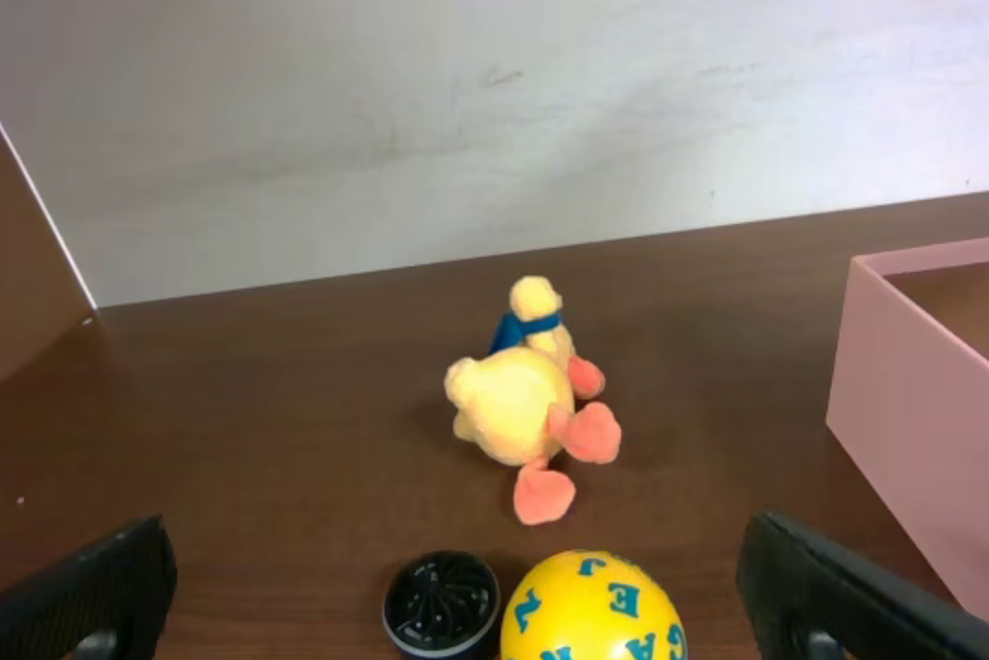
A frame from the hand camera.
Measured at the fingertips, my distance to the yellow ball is 138mm.
